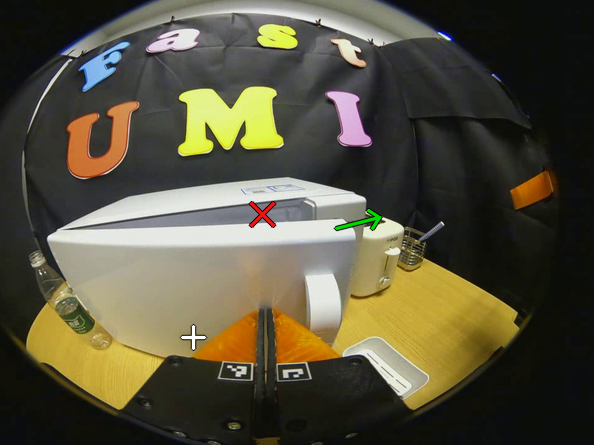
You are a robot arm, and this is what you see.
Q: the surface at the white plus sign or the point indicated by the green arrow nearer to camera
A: The surface at the white plus sign.
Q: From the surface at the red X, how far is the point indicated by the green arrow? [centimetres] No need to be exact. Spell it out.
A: Twenty-nine centimetres.
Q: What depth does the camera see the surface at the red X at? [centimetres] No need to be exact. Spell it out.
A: Nineteen centimetres.
